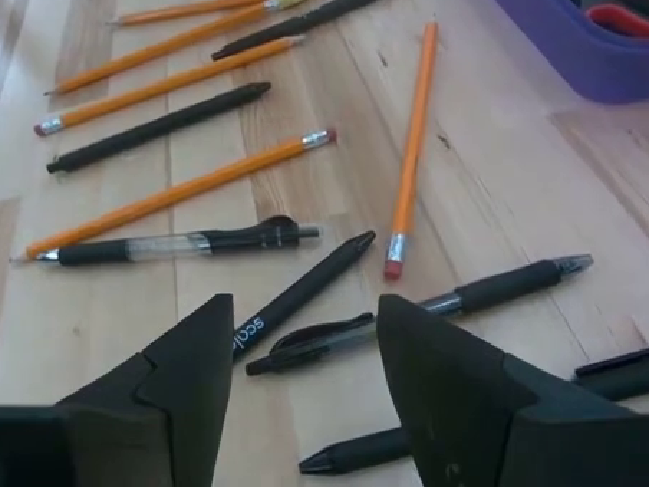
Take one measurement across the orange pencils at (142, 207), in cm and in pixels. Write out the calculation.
Real size ≈ 18.5 cm
Endpoints: (12, 260), (333, 132)
Size in the image = √((333 − 12)² + (260 − 132)²) = 346 px
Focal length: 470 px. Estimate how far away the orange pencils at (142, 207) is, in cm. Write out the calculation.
Distance from the camera = focal length × real size / size in the image = 470 × 18.5 / 346 = 25.1 cm
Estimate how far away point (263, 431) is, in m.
0.174
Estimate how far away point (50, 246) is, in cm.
24.4
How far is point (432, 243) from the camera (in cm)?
20.4
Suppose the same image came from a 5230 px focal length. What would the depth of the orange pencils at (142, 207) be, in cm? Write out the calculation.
Distance from the camera = focal length × real size / size in the image = 5230 × 18.5 / 346 = 279.6 cm
